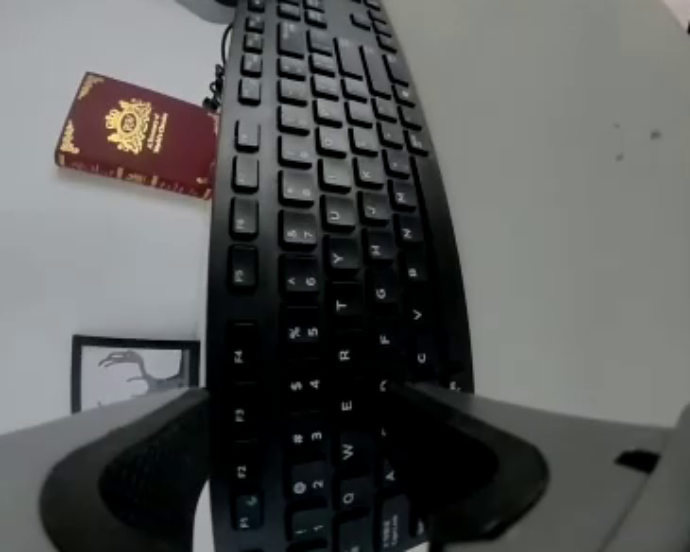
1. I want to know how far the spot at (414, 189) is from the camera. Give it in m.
0.133 metres.
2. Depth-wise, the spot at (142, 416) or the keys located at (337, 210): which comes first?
The spot at (142, 416).
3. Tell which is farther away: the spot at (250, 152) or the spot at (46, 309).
The spot at (46, 309).
